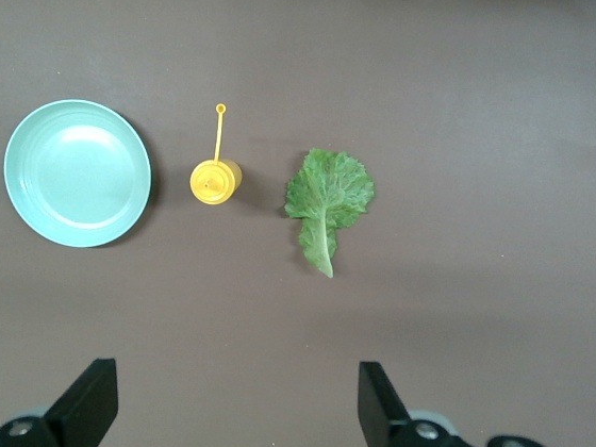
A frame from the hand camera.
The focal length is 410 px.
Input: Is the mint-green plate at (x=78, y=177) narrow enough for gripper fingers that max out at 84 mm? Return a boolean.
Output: false
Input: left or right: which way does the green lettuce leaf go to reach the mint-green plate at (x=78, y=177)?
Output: left
